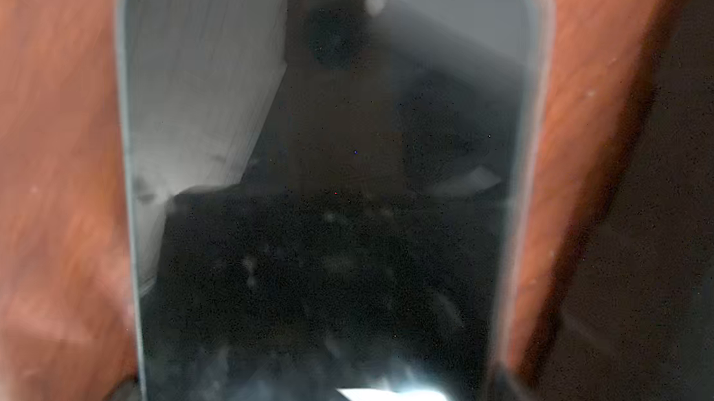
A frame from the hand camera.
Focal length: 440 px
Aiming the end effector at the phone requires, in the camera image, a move up.
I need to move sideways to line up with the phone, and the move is 0.2 centimetres left.
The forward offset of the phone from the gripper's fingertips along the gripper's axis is 0.7 centimetres.
